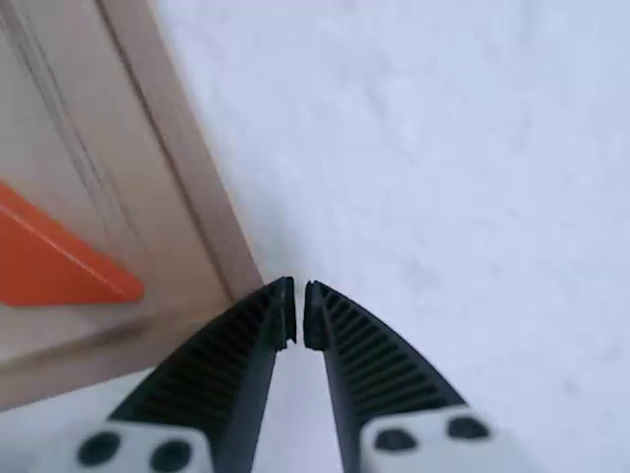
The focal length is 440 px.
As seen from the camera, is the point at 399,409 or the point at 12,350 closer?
the point at 399,409

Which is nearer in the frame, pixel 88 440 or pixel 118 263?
pixel 88 440

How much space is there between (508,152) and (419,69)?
0.113 feet

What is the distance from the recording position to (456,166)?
0.127m

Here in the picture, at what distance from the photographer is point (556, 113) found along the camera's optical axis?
12.6 cm

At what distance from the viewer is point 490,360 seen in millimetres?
147

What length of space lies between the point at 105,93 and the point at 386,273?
91 mm

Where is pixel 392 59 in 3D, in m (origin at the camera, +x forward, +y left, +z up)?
(0.119, -0.018, 0.047)

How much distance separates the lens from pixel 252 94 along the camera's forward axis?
0.121 m

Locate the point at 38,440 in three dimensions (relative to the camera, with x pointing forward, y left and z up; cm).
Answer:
(15.4, 10.0, -7.1)

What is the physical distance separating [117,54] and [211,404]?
0.086 m

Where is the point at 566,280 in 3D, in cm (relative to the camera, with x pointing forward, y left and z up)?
(13.9, -7.6, -1.4)

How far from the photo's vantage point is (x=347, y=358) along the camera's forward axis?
0.094m

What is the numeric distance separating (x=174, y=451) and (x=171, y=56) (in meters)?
0.089

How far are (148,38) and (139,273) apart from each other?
6.2 centimetres

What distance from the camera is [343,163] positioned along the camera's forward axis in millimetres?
125

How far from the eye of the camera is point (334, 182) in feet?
0.414

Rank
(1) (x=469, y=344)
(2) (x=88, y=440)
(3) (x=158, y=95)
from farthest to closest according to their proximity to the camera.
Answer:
(1) (x=469, y=344), (3) (x=158, y=95), (2) (x=88, y=440)

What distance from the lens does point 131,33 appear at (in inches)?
4.24

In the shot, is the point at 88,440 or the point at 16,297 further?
the point at 16,297

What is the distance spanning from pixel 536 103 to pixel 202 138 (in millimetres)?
92

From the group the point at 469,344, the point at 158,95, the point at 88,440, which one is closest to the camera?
the point at 88,440

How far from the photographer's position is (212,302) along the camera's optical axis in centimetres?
13.2
